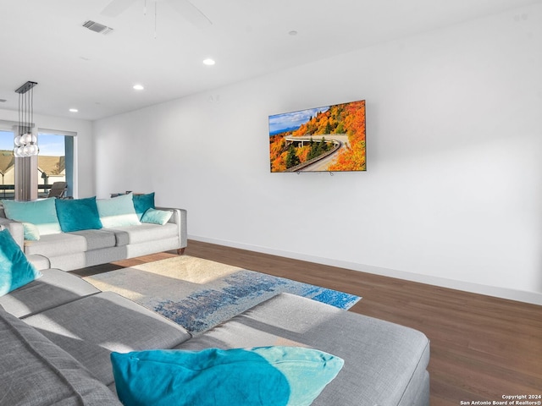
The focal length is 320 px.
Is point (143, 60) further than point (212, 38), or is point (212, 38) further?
point (143, 60)

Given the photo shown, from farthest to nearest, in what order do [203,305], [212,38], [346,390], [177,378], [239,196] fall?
1. [239,196]
2. [212,38]
3. [203,305]
4. [346,390]
5. [177,378]

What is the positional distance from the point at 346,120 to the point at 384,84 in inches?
22.6

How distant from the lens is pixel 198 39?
3561mm

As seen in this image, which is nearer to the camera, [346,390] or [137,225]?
[346,390]

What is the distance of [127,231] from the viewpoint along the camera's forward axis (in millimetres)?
4055

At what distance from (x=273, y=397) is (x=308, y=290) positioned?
2711 millimetres

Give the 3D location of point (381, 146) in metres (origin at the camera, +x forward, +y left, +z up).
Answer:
(3.75, -1.28, 0.65)

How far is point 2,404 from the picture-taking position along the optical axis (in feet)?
1.81

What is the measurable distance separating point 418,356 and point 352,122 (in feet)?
9.58

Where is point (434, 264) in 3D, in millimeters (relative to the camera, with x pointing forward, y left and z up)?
(3447, -1736, -654)

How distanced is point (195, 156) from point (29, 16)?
3.07 meters

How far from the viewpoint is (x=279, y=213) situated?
15.4 ft

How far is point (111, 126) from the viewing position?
772cm

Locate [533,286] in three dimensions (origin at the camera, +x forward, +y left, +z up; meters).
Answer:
(2.94, -2.39, -0.76)

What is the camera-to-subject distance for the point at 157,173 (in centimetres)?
664

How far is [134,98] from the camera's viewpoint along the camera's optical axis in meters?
6.10

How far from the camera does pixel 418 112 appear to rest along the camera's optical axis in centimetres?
348

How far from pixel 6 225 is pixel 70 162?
5.88 m

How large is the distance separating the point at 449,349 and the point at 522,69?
2553mm

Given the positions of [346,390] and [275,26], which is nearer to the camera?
[346,390]

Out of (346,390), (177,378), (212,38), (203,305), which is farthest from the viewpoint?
(212,38)

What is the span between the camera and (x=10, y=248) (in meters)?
2.04
